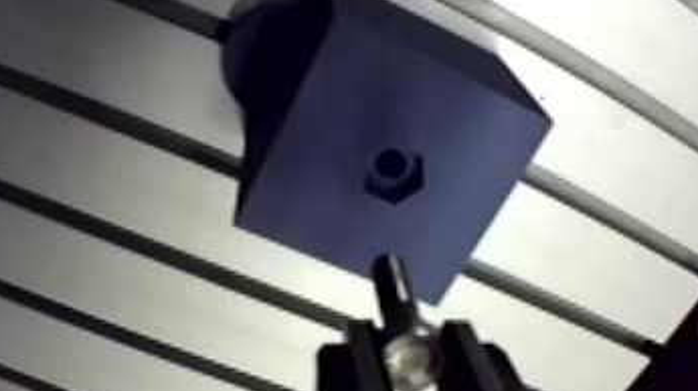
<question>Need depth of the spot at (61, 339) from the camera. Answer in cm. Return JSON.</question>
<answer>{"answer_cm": 34}</answer>
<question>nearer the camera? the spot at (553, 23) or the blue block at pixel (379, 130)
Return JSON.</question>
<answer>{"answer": "blue block at pixel (379, 130)"}</answer>
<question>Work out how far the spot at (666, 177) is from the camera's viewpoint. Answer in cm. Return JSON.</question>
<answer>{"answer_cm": 32}</answer>
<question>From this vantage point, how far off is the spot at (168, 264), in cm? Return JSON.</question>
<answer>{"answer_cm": 33}</answer>
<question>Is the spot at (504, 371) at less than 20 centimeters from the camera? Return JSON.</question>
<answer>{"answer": true}</answer>
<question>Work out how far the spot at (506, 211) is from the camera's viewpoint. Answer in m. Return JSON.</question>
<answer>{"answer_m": 0.33}</answer>
